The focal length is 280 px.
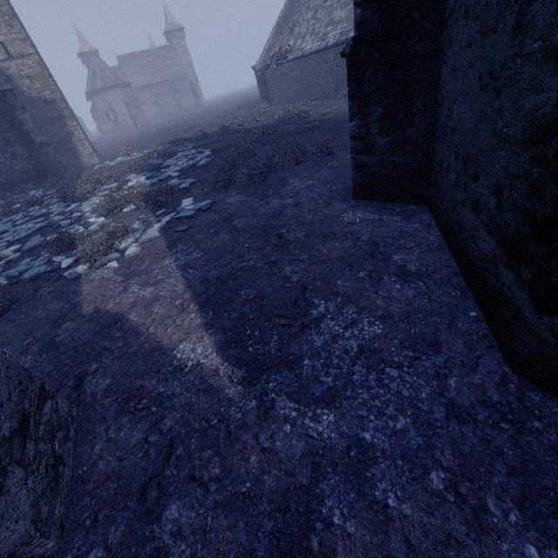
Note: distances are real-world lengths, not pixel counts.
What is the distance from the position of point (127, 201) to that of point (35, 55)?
18139 millimetres

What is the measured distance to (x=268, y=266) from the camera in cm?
407

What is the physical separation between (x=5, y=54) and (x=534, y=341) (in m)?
27.1

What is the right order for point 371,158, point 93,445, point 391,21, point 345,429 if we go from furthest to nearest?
point 371,158 > point 391,21 > point 93,445 > point 345,429

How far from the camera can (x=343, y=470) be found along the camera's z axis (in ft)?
6.10

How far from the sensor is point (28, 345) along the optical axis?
3.87 m

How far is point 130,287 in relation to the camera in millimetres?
4523

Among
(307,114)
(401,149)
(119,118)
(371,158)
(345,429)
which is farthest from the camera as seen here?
(119,118)

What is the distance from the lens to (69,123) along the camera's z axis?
63.3 feet

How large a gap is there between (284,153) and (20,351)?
307 inches

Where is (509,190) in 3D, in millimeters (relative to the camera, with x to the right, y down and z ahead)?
(1635, -628, 1979)

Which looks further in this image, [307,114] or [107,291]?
[307,114]

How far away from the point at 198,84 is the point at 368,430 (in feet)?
284

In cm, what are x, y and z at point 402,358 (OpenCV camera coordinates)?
(107, 69, 241)

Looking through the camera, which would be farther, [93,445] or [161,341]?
[161,341]

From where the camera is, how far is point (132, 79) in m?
62.1

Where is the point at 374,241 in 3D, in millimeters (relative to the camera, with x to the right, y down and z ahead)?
(1357, -539, 3965)

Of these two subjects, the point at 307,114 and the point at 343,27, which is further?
the point at 343,27

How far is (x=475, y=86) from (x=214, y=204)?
5.55 metres

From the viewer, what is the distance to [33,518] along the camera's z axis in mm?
1770

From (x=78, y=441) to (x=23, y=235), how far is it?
29.1 feet

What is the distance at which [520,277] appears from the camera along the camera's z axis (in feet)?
6.27

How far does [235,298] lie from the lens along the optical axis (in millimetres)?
3635
